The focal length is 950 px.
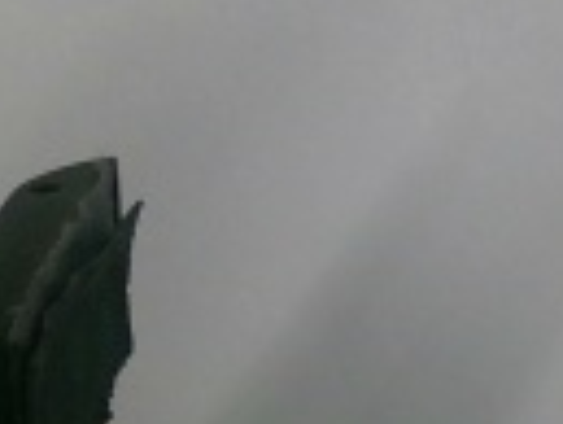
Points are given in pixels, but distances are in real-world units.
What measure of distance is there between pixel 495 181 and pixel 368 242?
0.03 metres

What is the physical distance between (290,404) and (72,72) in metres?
0.08

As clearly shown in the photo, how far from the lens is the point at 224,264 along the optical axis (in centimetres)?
18.6

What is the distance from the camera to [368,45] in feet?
0.68

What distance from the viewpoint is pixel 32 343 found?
7.4 cm

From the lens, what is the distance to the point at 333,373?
17.8 centimetres

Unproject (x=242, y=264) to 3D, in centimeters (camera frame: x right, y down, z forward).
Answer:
(-0.8, 1.0, 18.6)

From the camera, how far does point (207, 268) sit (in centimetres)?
18.5

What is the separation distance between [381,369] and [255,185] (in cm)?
4.5

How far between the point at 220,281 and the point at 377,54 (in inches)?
2.45

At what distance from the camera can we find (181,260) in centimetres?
18.6

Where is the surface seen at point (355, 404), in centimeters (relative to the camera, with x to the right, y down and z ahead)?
(1.4, 3.5, 17.6)

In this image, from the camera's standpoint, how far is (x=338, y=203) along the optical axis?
0.19 metres

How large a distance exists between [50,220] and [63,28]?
12.9 centimetres

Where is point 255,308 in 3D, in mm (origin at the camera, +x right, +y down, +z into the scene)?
(-5, 18, 182)

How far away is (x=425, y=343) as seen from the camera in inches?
7.12

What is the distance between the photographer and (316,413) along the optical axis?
17.5 centimetres
